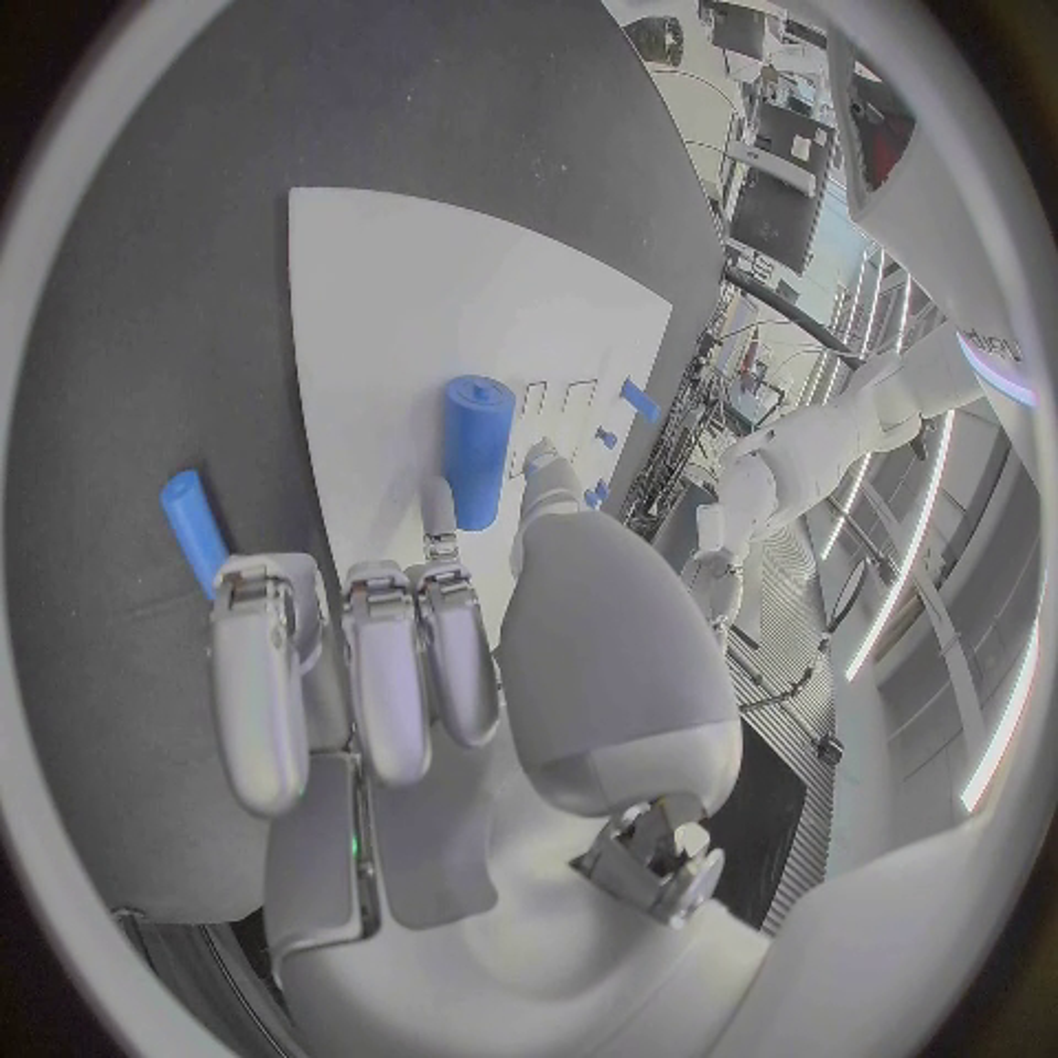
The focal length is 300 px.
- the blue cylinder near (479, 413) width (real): 2.9 centimeters
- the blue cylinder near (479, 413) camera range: 12.0 centimeters
